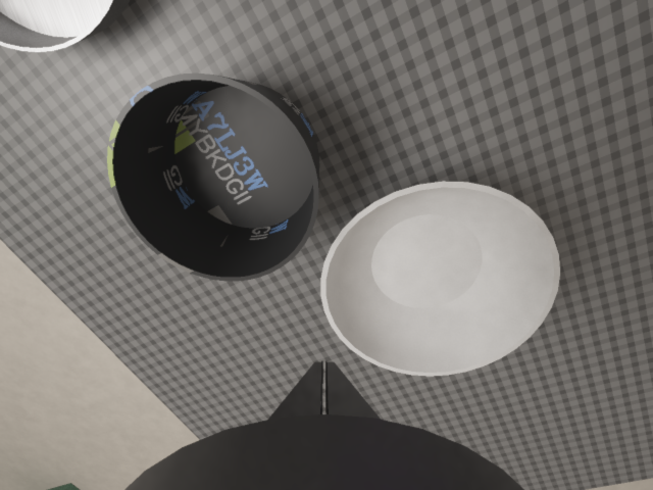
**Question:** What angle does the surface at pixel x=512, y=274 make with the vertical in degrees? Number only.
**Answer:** 42

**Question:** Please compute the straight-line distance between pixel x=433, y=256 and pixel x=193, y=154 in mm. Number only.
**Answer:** 158

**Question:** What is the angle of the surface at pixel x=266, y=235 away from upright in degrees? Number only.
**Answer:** 6

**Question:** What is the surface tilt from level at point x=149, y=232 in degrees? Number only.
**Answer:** 85

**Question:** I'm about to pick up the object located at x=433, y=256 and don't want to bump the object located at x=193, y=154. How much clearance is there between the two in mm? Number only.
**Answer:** 17

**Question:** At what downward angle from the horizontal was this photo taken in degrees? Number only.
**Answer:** 62

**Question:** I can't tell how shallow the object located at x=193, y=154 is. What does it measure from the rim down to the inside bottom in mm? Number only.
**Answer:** 50

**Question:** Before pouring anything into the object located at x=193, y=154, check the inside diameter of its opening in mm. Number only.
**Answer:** 92

